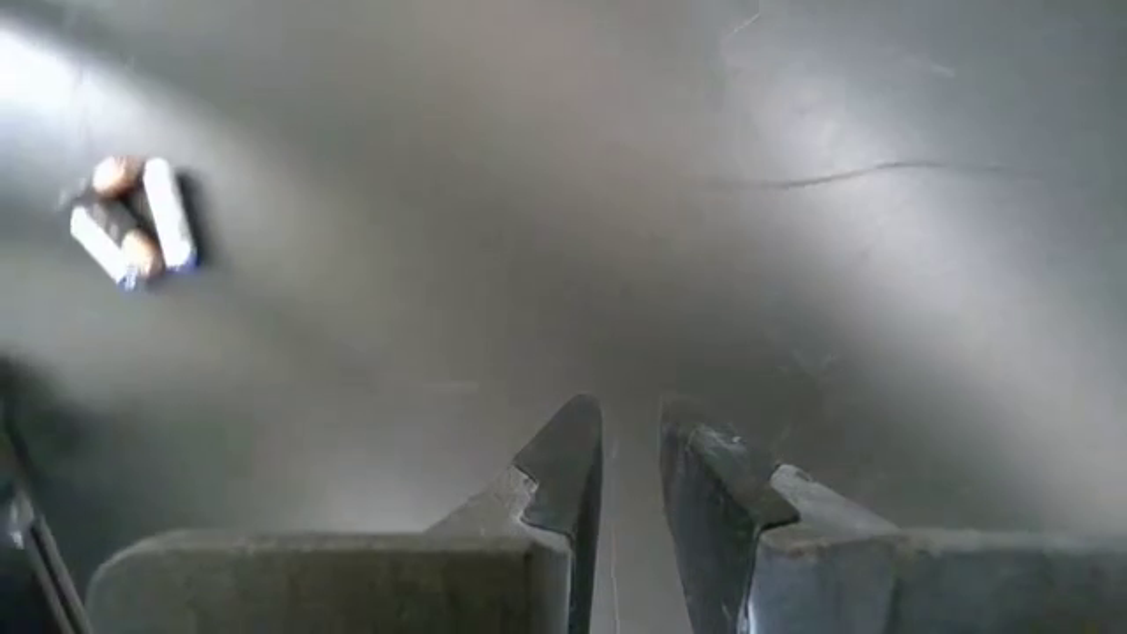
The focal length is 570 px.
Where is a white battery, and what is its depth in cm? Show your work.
Location: (159, 176)
Endpoints: (153, 158), (184, 270)
Span in the image = sqrt((184 - 153)^2 + (270 - 158)^2) = 116 px
True span: about 4.9 cm
Depth = focal length * true span / span in the image = 570 * 4.9 / 116 = 24.1 cm
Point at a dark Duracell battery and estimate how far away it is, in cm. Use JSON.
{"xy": [108, 231], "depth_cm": 23.7}
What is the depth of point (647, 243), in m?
0.168
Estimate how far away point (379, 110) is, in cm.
20.3
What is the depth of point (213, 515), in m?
0.231
